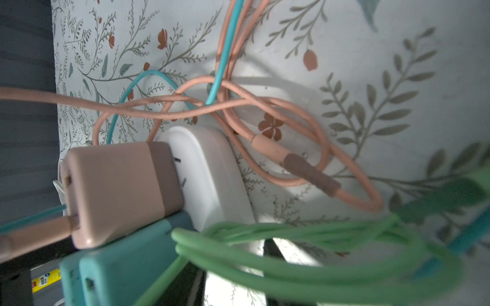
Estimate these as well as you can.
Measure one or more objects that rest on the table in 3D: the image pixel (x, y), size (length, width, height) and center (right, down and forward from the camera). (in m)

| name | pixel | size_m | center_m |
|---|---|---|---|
| white power strip | [213, 187] | [0.068, 0.034, 0.029] | [-0.021, 0.012, 0.111] |

